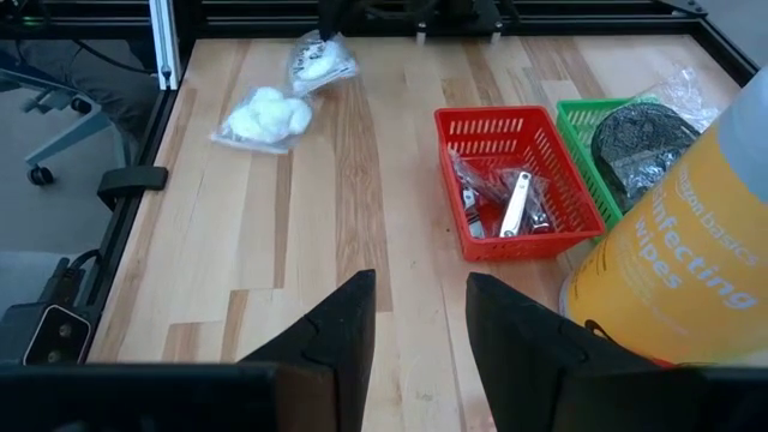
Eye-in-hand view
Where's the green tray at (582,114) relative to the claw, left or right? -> right
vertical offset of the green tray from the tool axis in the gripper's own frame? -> 0.015 m up
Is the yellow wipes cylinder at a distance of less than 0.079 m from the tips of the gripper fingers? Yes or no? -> no
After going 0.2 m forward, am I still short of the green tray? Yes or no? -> yes
